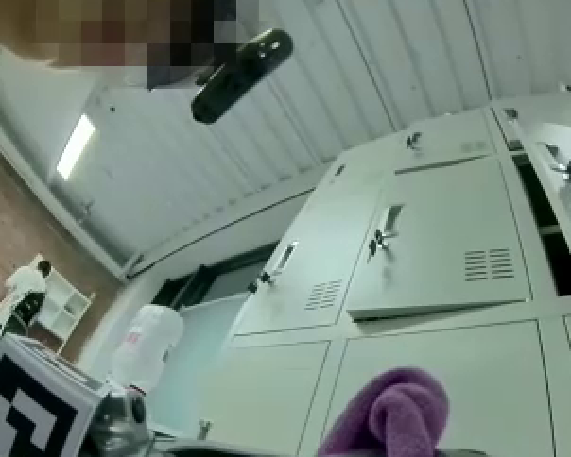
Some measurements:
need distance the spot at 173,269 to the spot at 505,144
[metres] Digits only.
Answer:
3.967
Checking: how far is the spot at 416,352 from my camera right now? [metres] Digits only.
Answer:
0.294
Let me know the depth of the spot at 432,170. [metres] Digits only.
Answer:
0.613
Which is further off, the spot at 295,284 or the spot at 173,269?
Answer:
spot at 173,269
